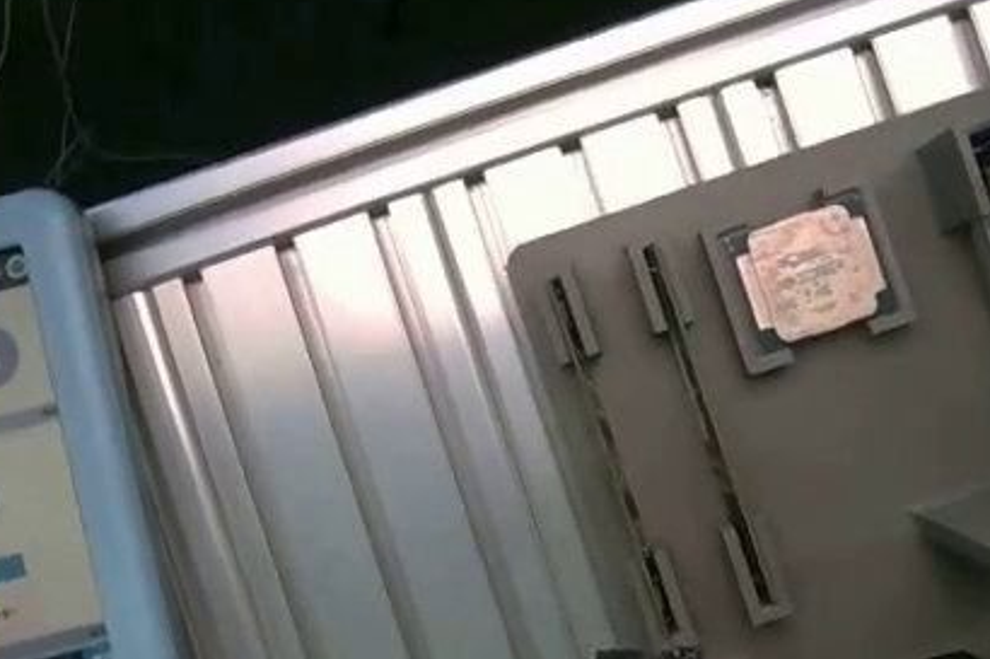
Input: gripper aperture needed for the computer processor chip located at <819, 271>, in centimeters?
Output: around 4.8 centimetres
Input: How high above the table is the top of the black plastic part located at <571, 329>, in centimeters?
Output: around 3.5 centimetres
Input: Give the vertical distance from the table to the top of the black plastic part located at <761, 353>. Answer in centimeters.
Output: around 1.7 centimetres
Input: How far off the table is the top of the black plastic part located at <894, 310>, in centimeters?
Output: around 1.6 centimetres
